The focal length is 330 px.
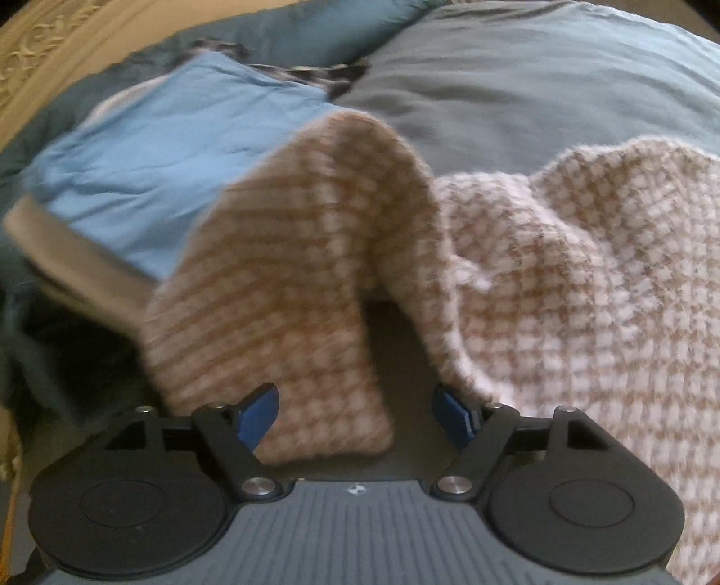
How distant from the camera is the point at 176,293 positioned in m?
0.165

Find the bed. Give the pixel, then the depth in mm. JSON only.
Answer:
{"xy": [540, 77], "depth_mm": 265}

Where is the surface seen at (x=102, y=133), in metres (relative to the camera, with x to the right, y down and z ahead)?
(-0.218, -0.149, 0.191)

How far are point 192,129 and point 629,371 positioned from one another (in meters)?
0.341

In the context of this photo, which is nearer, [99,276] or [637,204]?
[637,204]

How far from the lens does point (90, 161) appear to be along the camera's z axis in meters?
0.180

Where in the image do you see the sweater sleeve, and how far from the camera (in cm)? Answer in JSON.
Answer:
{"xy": [288, 279], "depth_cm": 15.7}

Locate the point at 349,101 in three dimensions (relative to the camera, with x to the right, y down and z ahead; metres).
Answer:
(-0.015, -0.291, 0.403)

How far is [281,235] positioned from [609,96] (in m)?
0.337

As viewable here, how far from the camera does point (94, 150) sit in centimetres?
18.4

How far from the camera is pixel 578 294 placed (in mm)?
138

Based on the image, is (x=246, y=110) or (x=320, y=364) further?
(x=246, y=110)

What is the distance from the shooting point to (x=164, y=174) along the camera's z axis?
200 mm

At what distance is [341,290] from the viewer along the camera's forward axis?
0.522ft

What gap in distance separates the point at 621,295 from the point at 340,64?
23.02 inches

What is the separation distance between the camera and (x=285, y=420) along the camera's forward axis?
16.6cm

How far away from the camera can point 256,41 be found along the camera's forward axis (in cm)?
45.2

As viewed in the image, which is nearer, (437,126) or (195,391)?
(195,391)

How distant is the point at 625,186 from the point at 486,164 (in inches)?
4.71
